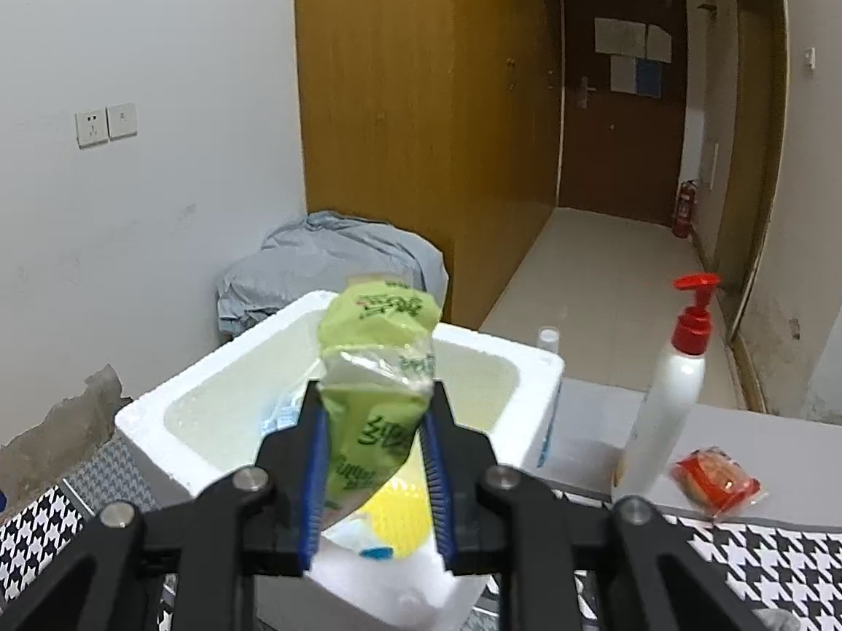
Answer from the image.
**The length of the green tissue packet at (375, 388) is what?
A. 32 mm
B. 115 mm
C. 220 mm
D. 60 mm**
D.

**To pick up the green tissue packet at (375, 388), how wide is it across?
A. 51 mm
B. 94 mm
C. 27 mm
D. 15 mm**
C.

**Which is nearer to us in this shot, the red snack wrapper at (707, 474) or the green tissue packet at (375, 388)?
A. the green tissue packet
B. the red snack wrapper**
A.

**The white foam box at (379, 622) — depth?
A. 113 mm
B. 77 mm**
A.

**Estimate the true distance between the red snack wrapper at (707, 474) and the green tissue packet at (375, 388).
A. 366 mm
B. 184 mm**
A.

